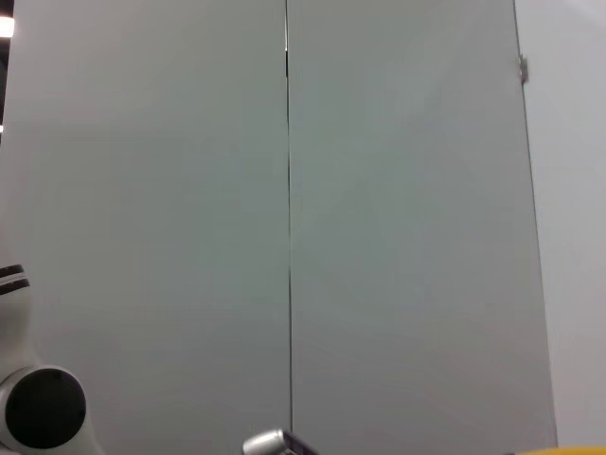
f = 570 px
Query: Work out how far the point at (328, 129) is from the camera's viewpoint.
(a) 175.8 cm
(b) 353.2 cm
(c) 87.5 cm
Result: (c)
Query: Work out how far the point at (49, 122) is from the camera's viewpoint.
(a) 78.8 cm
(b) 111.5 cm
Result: (a)
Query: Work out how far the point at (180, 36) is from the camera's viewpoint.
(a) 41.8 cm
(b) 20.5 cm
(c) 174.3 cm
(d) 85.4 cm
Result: (d)
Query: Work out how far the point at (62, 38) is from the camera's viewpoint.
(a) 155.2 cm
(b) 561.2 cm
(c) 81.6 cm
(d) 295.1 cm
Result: (c)
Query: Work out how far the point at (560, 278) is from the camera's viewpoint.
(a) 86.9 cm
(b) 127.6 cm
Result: (a)
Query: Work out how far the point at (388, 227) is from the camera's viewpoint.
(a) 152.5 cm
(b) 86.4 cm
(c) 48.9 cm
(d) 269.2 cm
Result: (b)
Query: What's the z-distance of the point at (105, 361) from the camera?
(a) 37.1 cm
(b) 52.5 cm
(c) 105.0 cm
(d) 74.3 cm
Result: (d)
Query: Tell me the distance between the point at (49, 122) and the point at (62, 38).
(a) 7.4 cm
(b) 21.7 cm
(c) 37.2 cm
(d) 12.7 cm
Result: (d)
